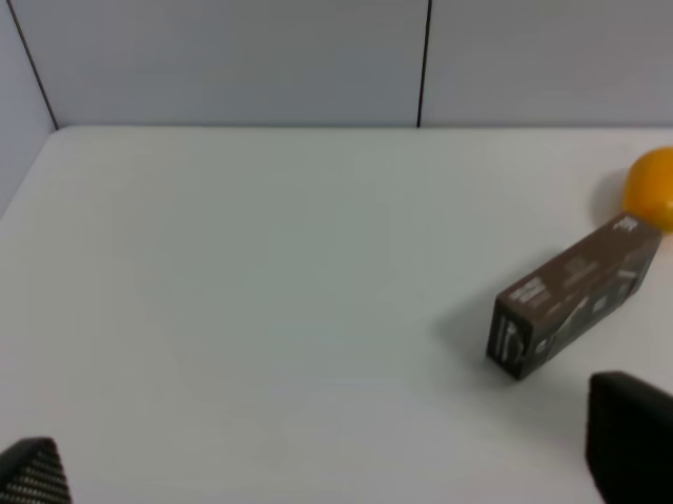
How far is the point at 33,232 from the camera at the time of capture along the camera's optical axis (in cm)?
57.2

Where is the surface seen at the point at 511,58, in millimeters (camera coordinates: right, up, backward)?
(177, 191, -647)

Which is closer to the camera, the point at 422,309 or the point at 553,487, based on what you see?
the point at 553,487

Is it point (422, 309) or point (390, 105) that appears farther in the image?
point (390, 105)

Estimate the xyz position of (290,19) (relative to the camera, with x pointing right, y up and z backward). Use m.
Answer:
(-0.044, 0.228, -0.640)

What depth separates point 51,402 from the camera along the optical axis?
0.44 metres

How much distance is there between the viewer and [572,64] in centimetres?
64.6

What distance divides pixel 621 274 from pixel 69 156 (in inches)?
20.79

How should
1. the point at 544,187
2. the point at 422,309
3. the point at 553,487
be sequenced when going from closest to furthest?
1. the point at 553,487
2. the point at 422,309
3. the point at 544,187

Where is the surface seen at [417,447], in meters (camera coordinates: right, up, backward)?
(0.053, -0.129, -0.416)

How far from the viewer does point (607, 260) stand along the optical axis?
449 millimetres

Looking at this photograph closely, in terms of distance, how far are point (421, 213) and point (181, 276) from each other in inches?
8.82

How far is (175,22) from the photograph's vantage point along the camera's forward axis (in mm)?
644

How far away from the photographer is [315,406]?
17.24 inches

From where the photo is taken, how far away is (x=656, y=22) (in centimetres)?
61.5

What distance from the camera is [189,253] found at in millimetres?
551

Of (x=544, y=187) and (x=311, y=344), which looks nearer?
(x=311, y=344)

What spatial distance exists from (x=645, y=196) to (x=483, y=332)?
0.20 metres

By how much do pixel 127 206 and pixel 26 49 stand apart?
0.21 meters

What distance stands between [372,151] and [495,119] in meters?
0.14

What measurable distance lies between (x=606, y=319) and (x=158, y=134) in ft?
1.57

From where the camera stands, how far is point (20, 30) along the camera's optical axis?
0.64 metres

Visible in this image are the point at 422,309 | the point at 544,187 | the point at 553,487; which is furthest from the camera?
the point at 544,187
